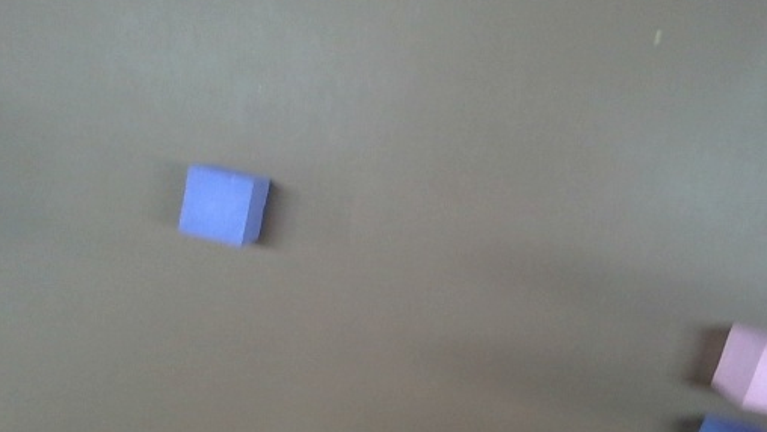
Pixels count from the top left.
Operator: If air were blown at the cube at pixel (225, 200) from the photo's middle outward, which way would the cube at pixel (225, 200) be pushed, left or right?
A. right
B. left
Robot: B.
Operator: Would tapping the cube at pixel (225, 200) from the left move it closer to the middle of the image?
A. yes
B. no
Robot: A.
